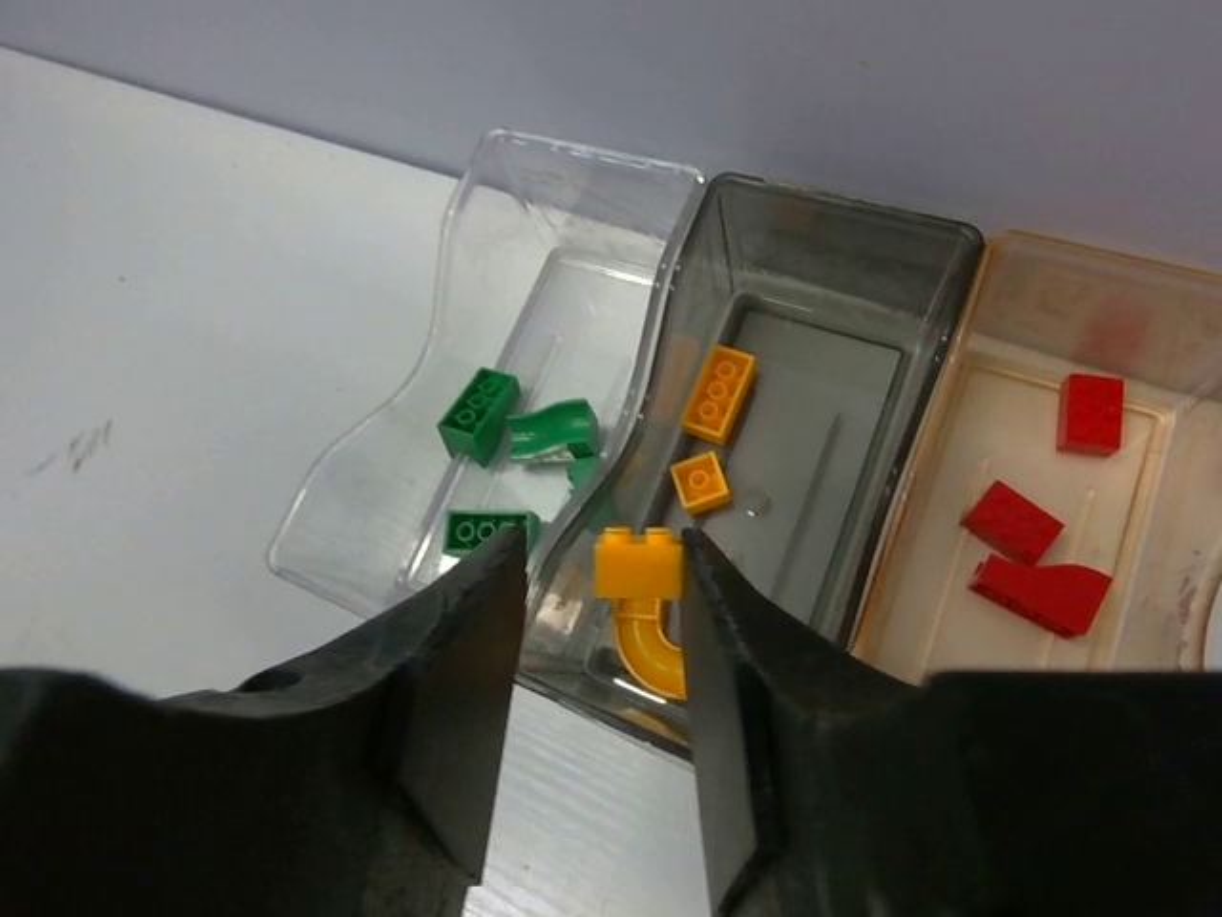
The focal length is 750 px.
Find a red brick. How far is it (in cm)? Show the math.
Position in the image: (1012, 516)
Edges: (994, 550), (1028, 501)
Size in the image = √((1028 - 994)² + (550 - 501)²) = 60 px
Actual size ≈ 1.8 cm
Depth = focal length · actual size / size in the image = 750 · 1.8 / 60 = 22.5 cm
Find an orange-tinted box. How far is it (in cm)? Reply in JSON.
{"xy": [1127, 279], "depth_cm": 19.9}
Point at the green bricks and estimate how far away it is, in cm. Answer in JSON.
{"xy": [480, 411], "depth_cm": 27.5}
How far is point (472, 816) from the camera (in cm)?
10.0
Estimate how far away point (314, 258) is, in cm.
33.4
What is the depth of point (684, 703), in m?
0.239
